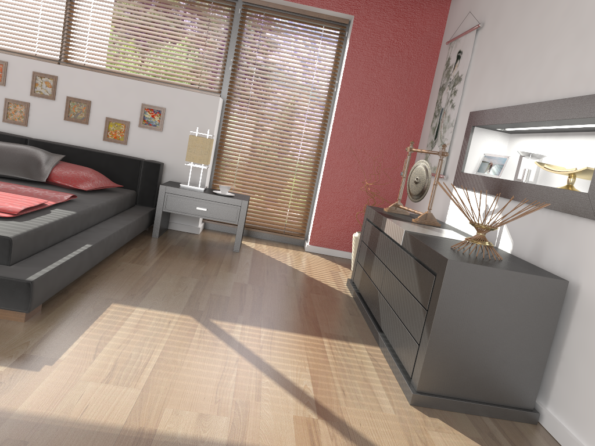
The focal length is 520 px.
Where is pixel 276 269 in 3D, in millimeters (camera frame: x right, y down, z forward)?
(-157, 347, 3821)

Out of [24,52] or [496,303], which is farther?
[24,52]

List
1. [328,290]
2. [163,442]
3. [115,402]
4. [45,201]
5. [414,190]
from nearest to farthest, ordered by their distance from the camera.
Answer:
1. [163,442]
2. [115,402]
3. [45,201]
4. [414,190]
5. [328,290]

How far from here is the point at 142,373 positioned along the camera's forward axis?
1895 millimetres

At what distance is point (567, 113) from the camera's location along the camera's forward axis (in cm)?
233

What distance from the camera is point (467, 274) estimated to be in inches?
79.0

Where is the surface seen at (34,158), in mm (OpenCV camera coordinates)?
(-1875, -462, 3675)

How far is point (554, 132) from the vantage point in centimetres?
289

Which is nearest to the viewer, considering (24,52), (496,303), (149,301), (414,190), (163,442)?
(163,442)

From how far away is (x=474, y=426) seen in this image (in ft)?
6.52

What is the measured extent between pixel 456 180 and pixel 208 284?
1.80 meters

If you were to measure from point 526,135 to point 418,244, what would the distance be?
1377 mm

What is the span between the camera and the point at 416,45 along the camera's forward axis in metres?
4.49

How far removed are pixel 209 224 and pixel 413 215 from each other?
2065mm

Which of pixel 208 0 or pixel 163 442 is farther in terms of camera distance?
pixel 208 0

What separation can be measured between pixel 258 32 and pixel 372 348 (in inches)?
125

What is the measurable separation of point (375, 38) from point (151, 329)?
3276 millimetres

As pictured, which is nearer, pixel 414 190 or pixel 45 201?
pixel 45 201

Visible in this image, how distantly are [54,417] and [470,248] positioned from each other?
185cm

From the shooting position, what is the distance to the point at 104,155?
4.22 meters

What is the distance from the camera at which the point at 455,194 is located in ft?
11.6

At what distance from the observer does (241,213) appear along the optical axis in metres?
4.10

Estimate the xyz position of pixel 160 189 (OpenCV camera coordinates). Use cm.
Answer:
(-107, -26, 403)
